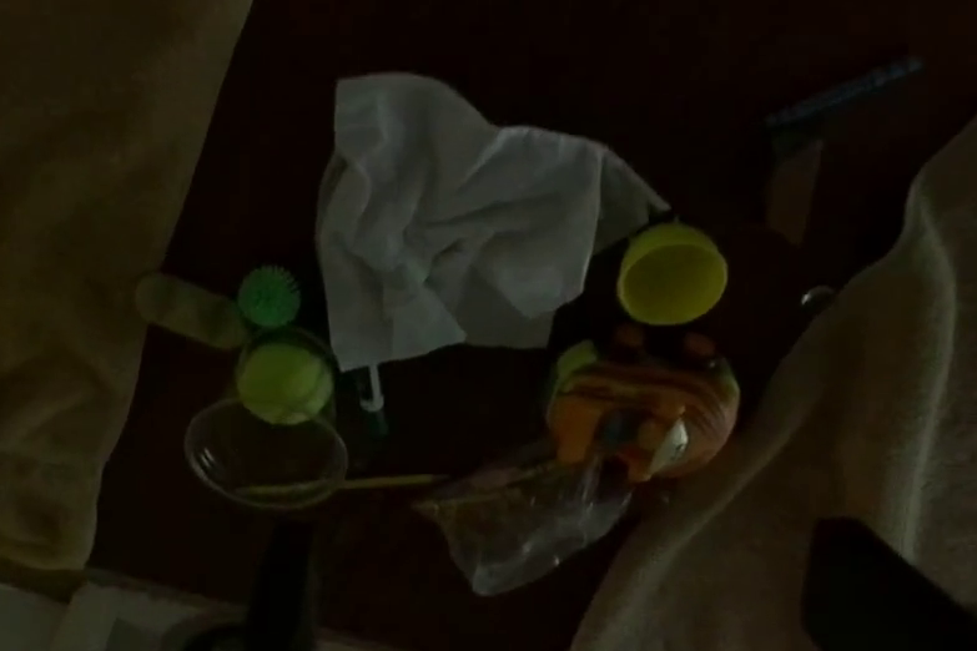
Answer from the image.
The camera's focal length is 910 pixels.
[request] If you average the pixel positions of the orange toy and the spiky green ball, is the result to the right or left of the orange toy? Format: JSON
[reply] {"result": "left"}
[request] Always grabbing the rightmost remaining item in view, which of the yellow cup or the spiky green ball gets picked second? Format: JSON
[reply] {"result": "the spiky green ball"}
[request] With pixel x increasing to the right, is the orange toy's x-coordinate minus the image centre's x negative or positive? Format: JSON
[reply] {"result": "positive"}
